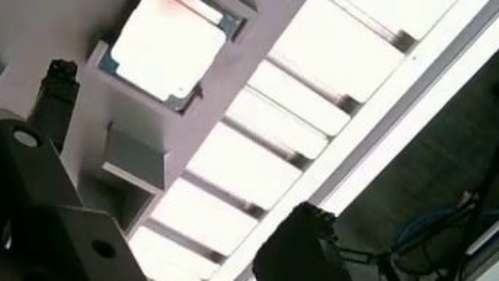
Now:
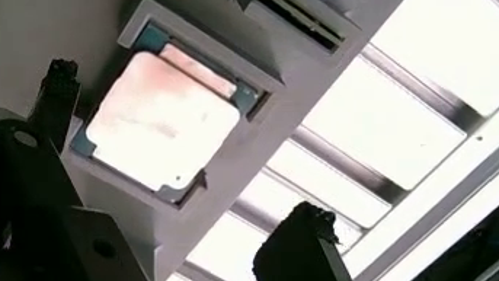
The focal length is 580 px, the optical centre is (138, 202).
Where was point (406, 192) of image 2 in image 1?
[361, 105]
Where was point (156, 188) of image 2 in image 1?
[164, 98]
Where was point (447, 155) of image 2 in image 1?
[391, 72]
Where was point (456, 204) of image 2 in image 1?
[401, 114]
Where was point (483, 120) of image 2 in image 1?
[416, 43]
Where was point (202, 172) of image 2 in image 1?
[199, 85]
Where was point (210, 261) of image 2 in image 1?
[208, 167]
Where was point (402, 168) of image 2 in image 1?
[355, 82]
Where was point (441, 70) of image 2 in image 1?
[380, 3]
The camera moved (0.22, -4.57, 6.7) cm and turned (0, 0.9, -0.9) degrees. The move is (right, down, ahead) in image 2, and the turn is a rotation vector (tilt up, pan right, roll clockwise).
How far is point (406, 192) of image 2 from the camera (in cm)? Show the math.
In image 1: (361, 105)
Lens distortion: small
Without the rotation = (361, 105) rotated by (0, -0.9, 0.9) degrees = (352, 109)
Parallax in y = 109 - 192 = -83 px
Pixels from centre = 109 - 202 = -93 px
Depth = (focal length * move down - pixels from centre * move ahead) / parallax = (580 * (-4.57) - (-93) * 6.7) / (-83) = (-2650.6 - (-623.1)) / (-83) = -2027.5 / (-83) = 24.4 cm
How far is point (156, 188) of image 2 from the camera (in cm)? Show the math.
In image 1: (164, 98)
Lens distortion: small
Without the rotation = (164, 98) rotated by (0, -0.9, 0.9) degrees = (157, 98)
Parallax in y = 98 - 188 = -90 px
Pixels from centre = 98 - 202 = -104 px
Depth = (focal length * move down - pixels from centre * move ahead) / parallax = (580 * (-4.57) - (-104) * 6.7) / (-90) = (-2650.6 - (-696.8)) / (-90) = -1953.8 / (-90) = 21.7 cm
